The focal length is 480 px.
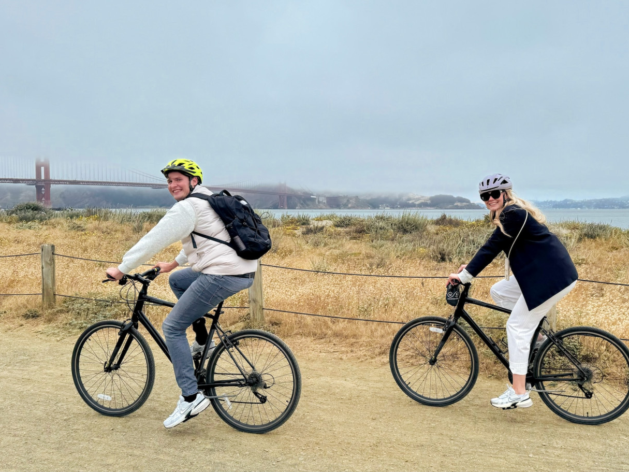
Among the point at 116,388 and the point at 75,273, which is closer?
the point at 116,388

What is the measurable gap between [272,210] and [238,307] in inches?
884

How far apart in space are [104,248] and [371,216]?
12.4m

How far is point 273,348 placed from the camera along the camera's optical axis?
3.77 meters

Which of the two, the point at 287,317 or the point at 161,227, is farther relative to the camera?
the point at 287,317

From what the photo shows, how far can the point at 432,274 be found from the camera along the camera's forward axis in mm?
10444

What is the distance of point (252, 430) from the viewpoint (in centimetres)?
371

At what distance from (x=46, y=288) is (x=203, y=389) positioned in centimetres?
552

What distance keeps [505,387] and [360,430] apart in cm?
185

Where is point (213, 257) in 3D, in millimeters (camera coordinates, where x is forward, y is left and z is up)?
(3453, 731, -158)

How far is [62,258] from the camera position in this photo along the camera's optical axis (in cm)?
1308

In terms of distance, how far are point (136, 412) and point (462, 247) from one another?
37.9 ft

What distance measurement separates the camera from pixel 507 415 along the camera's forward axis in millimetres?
4102

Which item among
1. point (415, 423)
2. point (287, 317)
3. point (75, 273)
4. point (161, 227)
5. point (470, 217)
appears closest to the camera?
point (161, 227)

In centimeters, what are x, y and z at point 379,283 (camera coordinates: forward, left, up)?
(957, -131, -95)

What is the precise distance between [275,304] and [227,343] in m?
4.28

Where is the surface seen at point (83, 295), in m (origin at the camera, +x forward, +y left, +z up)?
(8.65, 4.21, -1.07)

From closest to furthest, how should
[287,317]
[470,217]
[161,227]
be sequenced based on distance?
1. [161,227]
2. [287,317]
3. [470,217]

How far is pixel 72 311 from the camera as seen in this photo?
25.8 ft

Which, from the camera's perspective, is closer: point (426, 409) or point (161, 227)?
point (161, 227)

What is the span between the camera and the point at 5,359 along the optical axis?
19.0 feet

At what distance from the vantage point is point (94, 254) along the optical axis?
47.4ft

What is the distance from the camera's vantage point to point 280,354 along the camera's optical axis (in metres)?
3.72
